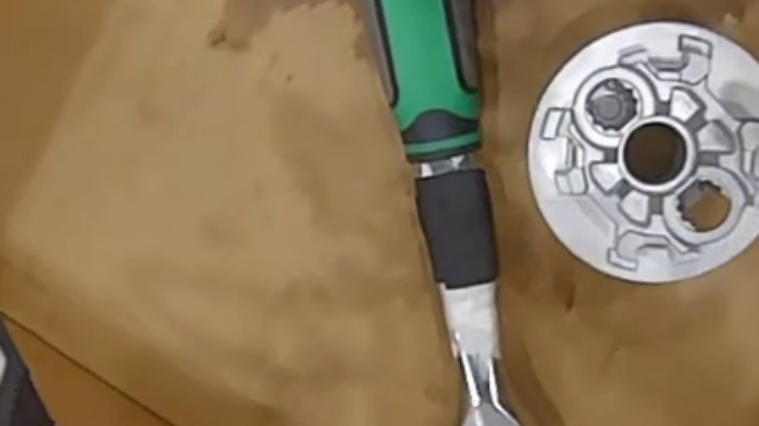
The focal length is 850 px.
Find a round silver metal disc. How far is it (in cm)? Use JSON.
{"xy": [664, 136], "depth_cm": 19.0}
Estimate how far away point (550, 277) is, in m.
0.256
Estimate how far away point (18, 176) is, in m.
0.270
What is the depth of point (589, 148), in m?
0.191
